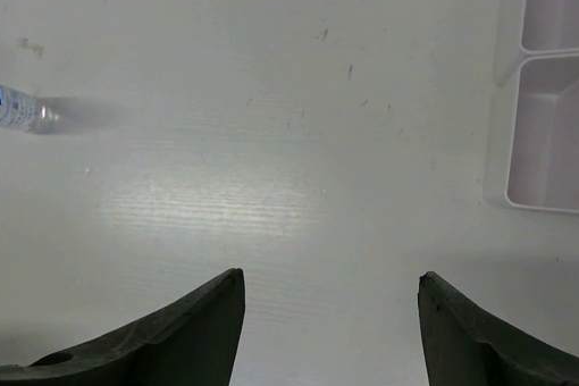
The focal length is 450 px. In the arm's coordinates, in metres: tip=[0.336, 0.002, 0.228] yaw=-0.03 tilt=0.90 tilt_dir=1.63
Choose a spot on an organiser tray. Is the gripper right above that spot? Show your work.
Organiser tray: at (576, 49)
Where the gripper would land: (370, 252)
Error right in the picture ≈ 0.125 m
Error up in the picture ≈ 0.123 m
Picture right, in the arm's axes = (cos(yaw), sin(yaw)) = (cos(-0.03), sin(-0.03)) = (1.000, -0.030)
Picture up, in the arm's axes = (-sin(yaw), cos(yaw)) = (0.030, 1.000)
Move = error right × picture right + error up × picture up = 0.125 × (1.000, -0.030) + 0.123 × (0.030, 1.000) = (0.129, 0.119) m
New position = tip + move = (0.336, 0.002) + (0.129, 0.119) = (0.465, 0.121) m
Length of the move = √(0.129² + 0.119²) = 0.176 m
Lined up (within 0.02 m)? 0.176 ≥ 0.02, so no
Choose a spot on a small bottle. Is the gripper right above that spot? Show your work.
Small bottle: at (9, 107)
Where the gripper would land: (370, 252)
Error right in the picture ≈ -0.275 m
Error up in the picture ≈ 0.112 m
Picture right, in the arm's axes = (cos(yaw), sin(yaw)) = (cos(-0.03), sin(-0.03)) = (1.000, -0.030)
Picture up, in the arm's axes = (-sin(yaw), cos(yaw)) = (0.030, 1.000)
Move = error right × picture right + error up × picture up = -0.275 × (1.000, -0.030) + 0.112 × (0.030, 1.000) = (-0.272, 0.120) m
New position = tip + move = (0.336, 0.002) + (-0.272, 0.120) = (0.064, 0.122) m
Length of the move = √((-0.272)² + 0.120²) = 0.297 m
Lined up (within 0.02 m)? 0.297 ≥ 0.02, so no
